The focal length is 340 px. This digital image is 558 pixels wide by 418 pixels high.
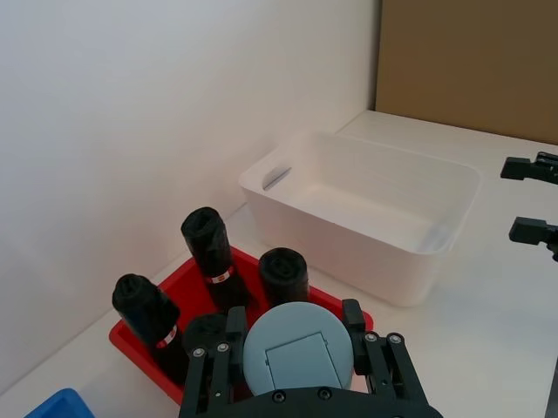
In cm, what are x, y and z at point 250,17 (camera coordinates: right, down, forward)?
(-4.6, -28.4, 52.0)

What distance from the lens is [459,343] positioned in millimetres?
398

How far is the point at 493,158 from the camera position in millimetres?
688

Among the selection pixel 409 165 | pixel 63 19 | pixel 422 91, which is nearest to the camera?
pixel 63 19

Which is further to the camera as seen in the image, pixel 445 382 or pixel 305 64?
pixel 305 64

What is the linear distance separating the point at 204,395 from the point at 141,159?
0.372 metres

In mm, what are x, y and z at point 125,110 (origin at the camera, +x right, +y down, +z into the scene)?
(-187, -114, 413)

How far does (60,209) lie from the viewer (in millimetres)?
388

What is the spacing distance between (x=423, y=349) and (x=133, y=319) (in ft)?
1.041

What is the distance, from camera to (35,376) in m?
0.418

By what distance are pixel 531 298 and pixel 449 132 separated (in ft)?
1.498

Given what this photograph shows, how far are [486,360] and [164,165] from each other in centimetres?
46.7

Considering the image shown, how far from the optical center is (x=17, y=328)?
38.8cm

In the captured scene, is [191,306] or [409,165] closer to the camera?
[191,306]

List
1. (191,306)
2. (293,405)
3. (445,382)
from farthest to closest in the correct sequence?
(191,306), (445,382), (293,405)

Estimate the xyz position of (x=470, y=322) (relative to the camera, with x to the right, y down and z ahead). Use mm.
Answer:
(232, 145, 417)

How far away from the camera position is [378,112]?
90.2 centimetres

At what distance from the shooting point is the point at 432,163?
0.496 metres

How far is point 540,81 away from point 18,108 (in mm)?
839

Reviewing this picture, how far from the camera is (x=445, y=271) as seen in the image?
1.582 ft

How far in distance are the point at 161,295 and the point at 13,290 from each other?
191 mm

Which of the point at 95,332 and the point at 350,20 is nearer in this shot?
the point at 95,332

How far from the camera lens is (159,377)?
0.332 m
